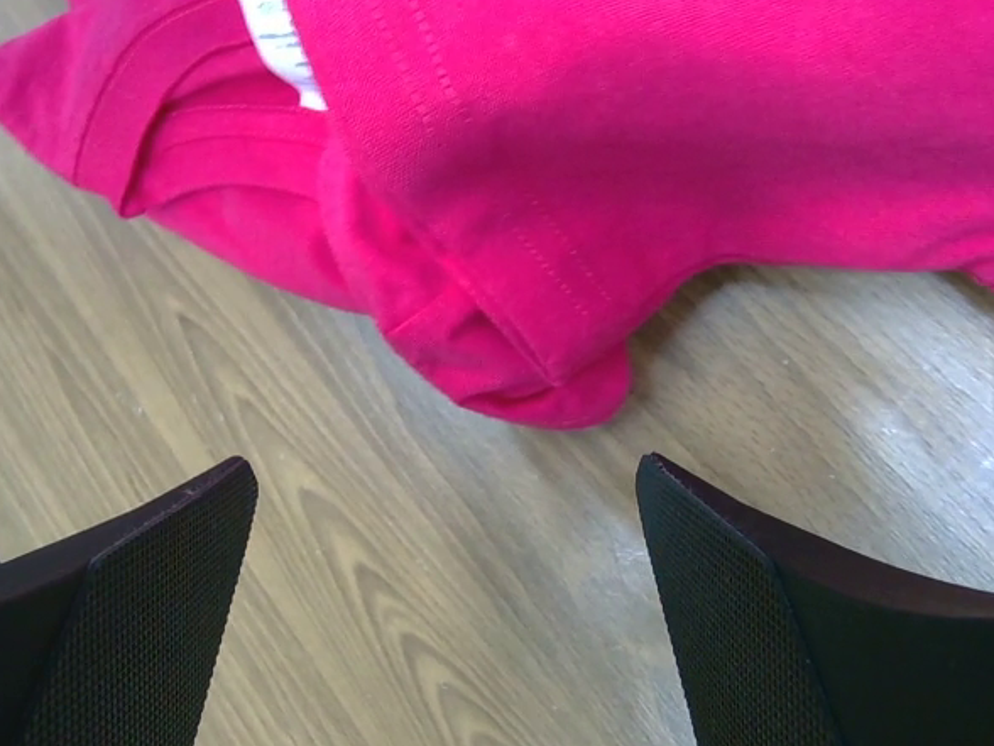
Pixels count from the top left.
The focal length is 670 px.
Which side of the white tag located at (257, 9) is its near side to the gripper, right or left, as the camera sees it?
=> right
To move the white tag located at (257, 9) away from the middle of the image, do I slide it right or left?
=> left
